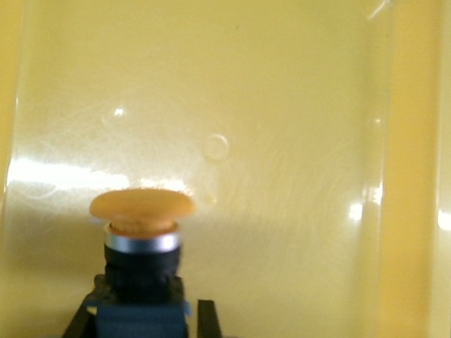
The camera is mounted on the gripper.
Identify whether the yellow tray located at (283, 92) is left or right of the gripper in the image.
I'm going with right.
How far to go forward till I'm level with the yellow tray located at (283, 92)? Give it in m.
Something like 0.062 m.
